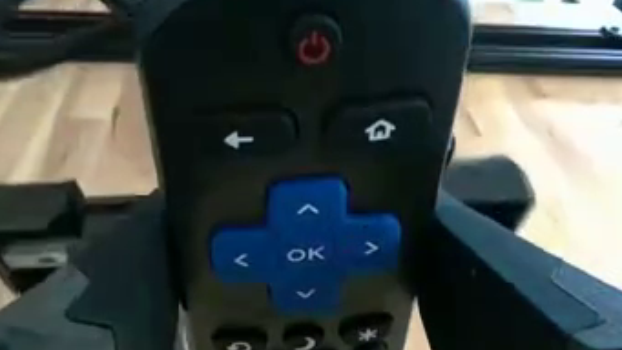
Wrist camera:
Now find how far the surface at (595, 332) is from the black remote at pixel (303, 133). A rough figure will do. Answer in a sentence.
distance from the black remote at pixel (303, 133) to the surface at (595, 332) is roughly 4 cm

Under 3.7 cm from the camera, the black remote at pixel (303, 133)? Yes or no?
No.

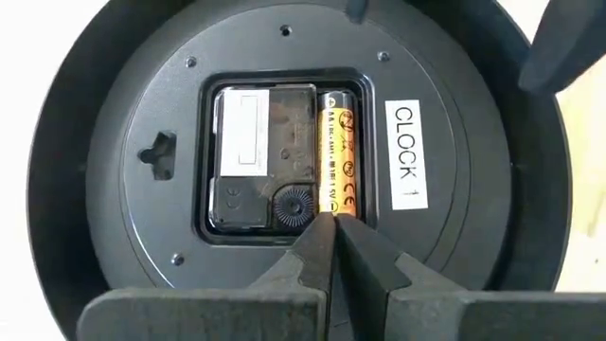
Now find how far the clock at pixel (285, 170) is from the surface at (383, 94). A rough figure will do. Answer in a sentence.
distance from the surface at (383, 94) to the clock at pixel (285, 170) is roughly 4 cm

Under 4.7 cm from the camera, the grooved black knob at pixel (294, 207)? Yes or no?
No.

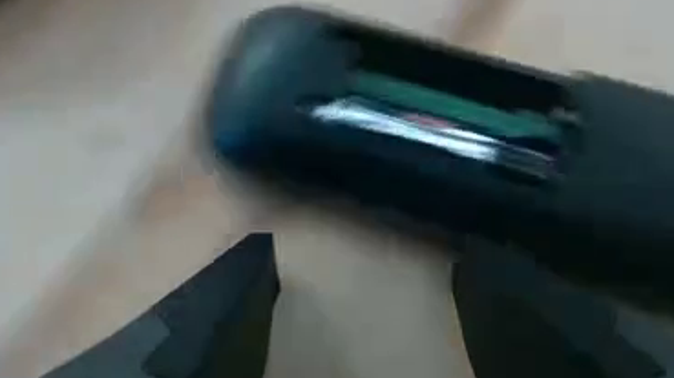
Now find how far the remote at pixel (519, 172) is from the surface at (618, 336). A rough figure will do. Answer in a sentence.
distance from the surface at (618, 336) to the remote at pixel (519, 172) is roughly 4 cm

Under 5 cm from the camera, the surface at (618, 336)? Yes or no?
No.

